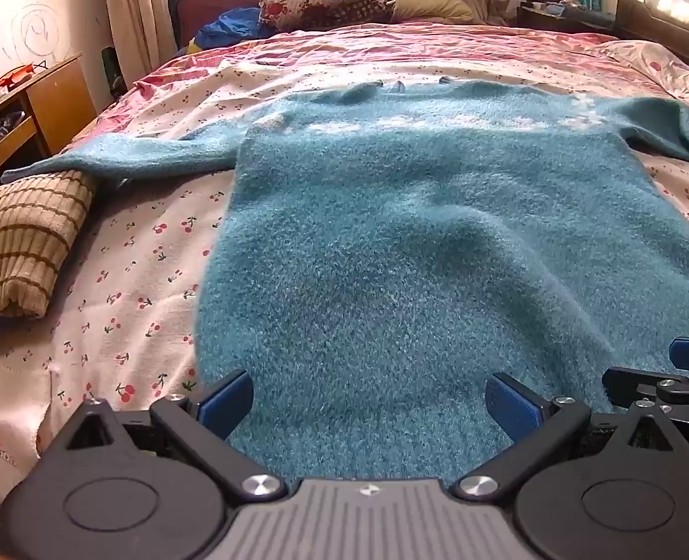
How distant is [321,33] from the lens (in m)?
1.063

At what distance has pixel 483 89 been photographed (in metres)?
0.451

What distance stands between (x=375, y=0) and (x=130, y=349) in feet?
6.262

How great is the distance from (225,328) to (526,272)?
17.8 cm

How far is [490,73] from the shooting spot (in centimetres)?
53.9

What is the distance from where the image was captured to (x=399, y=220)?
0.850ft

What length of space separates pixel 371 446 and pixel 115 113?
0.956 m

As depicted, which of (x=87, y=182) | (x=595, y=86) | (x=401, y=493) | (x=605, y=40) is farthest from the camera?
(x=605, y=40)

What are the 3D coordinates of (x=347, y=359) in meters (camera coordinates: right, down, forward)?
(0.001, 0.043, 0.200)

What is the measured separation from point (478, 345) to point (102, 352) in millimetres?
255

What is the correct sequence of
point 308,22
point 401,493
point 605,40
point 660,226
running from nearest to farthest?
point 401,493 → point 660,226 → point 605,40 → point 308,22

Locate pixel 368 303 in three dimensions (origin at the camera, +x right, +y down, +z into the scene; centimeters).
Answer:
(1.4, 1.4, 22.2)

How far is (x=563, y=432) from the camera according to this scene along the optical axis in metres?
0.070

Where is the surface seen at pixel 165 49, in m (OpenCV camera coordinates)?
(-1.129, -1.417, 1.767)

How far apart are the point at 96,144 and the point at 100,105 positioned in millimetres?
2168

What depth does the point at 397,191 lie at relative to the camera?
0.288 metres

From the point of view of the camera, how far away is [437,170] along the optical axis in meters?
0.302

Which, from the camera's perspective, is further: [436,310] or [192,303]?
[192,303]

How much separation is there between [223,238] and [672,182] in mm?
471

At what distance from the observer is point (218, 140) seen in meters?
0.376

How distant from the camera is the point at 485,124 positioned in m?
0.366

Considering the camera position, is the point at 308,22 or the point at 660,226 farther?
the point at 308,22

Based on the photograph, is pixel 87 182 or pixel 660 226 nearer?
pixel 660 226
